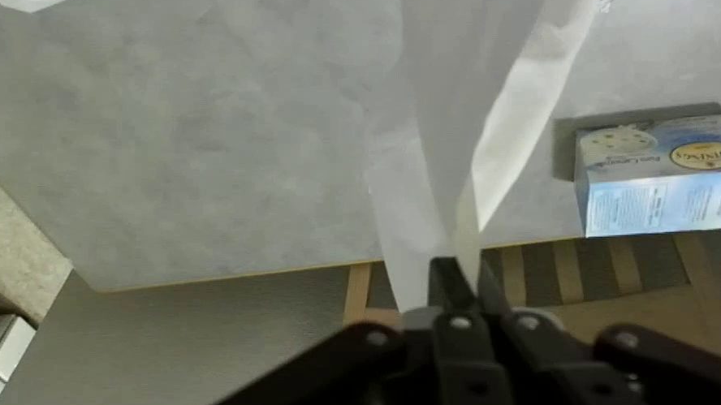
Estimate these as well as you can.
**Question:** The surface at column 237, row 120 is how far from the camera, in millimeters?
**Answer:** Approximately 615 mm.

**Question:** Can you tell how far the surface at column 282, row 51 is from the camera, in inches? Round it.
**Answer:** Approximately 22 in.

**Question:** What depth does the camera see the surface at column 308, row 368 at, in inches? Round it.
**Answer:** Approximately 4 in.

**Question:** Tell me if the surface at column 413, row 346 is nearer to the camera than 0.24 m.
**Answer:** Yes.

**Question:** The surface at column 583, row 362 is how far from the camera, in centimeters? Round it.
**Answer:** Approximately 11 cm.

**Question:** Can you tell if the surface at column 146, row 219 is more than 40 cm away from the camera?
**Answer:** Yes.

